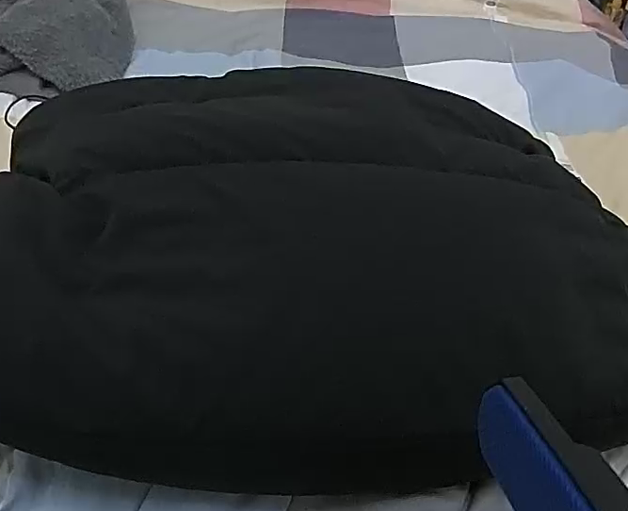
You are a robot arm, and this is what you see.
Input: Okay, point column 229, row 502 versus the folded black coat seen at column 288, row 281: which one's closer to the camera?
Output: The folded black coat seen at column 288, row 281
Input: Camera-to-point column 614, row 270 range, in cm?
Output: 36.3 cm
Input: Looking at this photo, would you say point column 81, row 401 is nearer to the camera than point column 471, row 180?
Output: Yep
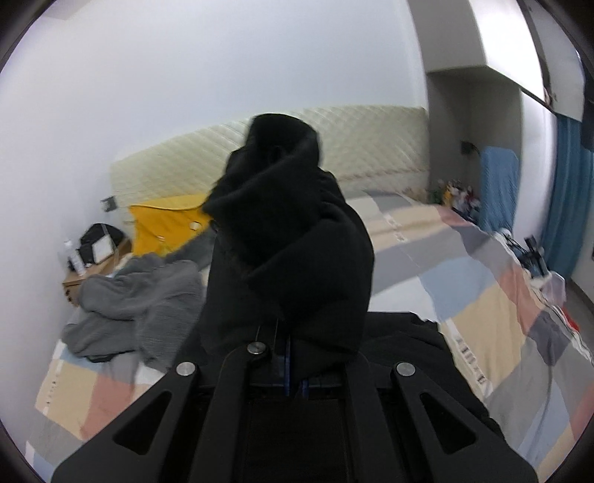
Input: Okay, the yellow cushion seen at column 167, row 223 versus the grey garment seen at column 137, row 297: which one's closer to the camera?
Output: The grey garment
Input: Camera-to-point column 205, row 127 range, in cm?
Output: 86.2 cm
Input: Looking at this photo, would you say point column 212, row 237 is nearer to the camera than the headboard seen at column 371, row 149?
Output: Yep
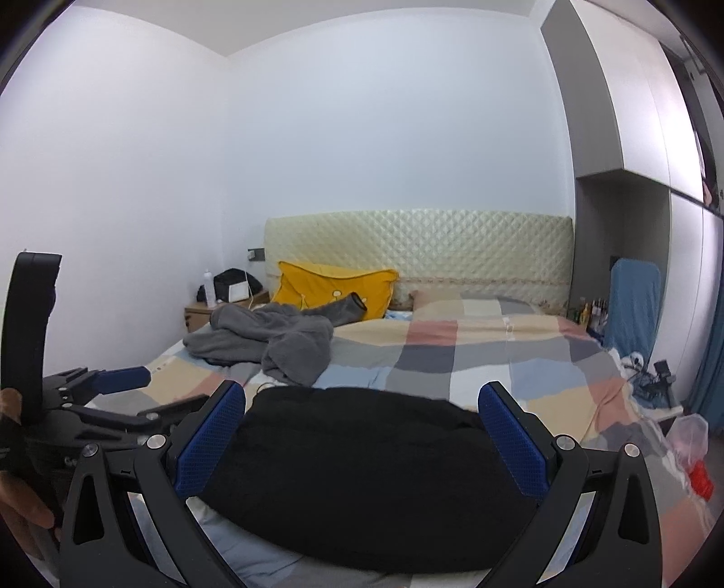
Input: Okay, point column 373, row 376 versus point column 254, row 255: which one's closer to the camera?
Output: Point column 373, row 376
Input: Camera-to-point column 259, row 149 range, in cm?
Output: 149.4 cm
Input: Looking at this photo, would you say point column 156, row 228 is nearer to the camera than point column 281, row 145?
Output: Yep
